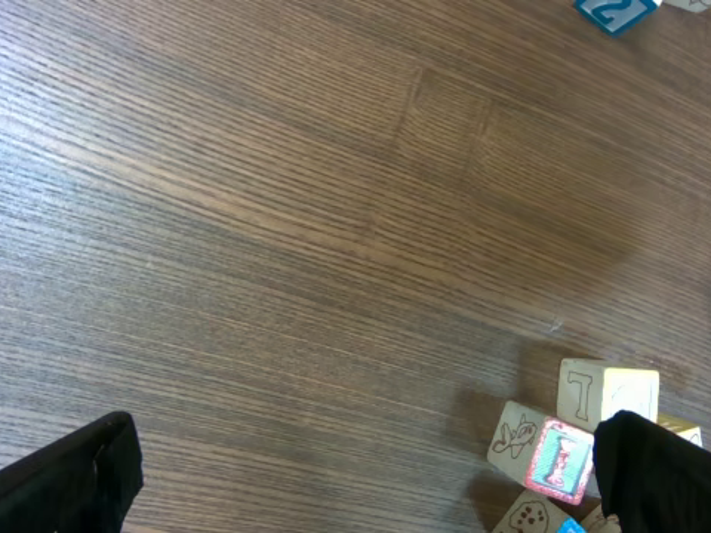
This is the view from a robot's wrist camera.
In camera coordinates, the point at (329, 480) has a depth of 20.2 centimetres.
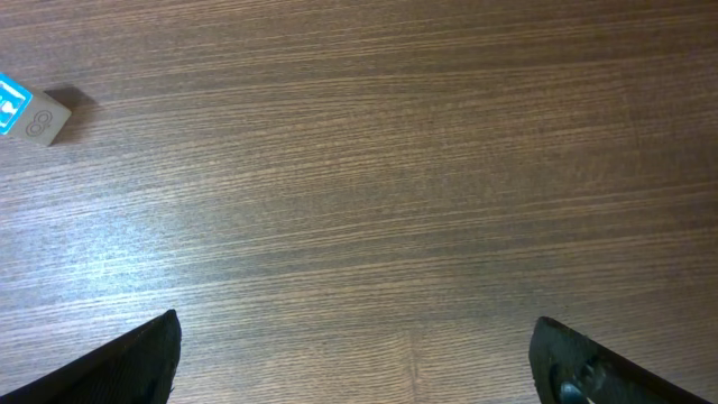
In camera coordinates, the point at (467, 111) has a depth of 24.3 centimetres.
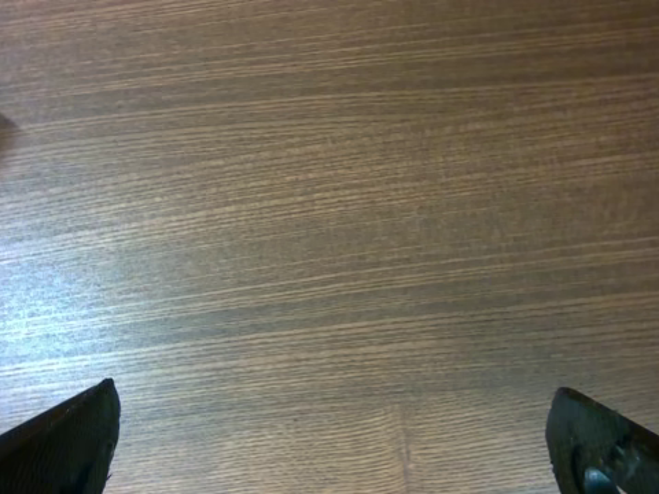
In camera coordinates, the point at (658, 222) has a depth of 23.4 centimetres.
